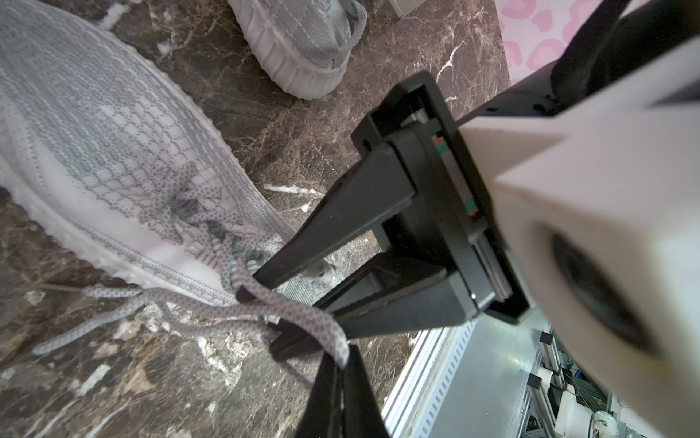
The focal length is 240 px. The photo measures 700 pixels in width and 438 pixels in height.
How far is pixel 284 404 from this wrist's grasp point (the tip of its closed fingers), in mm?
170

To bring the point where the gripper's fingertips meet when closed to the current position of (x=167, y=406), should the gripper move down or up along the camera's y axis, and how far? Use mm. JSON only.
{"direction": "down", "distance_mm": 69}

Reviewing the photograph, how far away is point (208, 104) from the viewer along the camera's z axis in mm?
171

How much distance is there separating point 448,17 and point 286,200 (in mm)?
344

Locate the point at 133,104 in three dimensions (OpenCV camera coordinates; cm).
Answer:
(-10.5, -5.4, 12.3)

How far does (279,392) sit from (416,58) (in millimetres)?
372

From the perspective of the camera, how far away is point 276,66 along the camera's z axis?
0.176 metres

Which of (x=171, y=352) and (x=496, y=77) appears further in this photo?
(x=496, y=77)

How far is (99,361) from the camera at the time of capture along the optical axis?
144 mm

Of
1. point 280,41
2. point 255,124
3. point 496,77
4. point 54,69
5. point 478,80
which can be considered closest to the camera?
point 54,69

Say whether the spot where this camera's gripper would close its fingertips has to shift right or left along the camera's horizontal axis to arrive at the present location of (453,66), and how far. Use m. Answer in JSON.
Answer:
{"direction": "right", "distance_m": 0.163}

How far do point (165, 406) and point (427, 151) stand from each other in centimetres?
22.0

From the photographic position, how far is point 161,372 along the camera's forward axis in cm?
16.3

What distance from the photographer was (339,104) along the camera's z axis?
0.780 feet

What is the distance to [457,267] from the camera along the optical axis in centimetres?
9.0

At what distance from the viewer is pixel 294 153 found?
212mm

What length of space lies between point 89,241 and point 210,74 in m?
0.121

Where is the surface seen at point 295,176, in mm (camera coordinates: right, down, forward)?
(-40, -34, 214)

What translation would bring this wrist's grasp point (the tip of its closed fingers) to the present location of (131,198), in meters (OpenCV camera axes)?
(-0.107, -0.060, 0.029)

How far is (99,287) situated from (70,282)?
12 mm

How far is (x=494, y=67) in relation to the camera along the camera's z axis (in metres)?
0.436

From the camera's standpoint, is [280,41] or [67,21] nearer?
[67,21]

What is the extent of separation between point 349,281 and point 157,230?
0.347 feet

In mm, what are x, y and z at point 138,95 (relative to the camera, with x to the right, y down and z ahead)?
(-102, -58, 123)

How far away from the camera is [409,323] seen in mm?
96

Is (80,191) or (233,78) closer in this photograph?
(80,191)

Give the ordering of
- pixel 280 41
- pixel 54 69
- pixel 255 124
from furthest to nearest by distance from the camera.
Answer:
pixel 255 124 → pixel 280 41 → pixel 54 69
